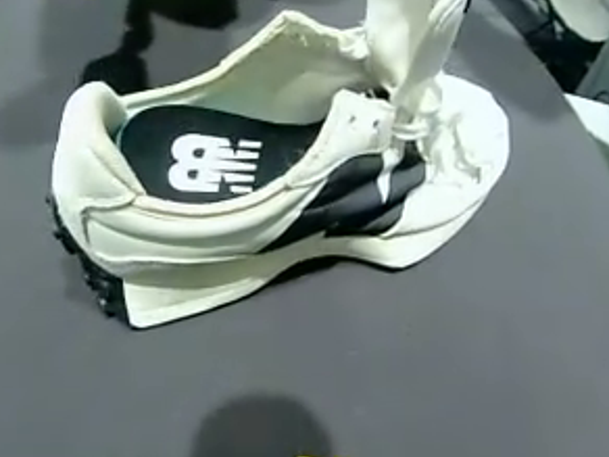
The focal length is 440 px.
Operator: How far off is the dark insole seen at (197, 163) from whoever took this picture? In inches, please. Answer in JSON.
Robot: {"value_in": 7.5}
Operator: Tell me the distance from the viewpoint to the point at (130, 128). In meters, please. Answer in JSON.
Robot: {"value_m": 0.179}
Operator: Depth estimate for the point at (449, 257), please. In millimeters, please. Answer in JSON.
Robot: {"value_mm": 277}
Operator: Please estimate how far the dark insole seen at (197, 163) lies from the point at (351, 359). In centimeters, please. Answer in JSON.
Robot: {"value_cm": 12.9}
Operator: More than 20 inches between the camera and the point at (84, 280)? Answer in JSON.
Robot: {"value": false}
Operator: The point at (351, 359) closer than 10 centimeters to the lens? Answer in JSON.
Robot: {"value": false}
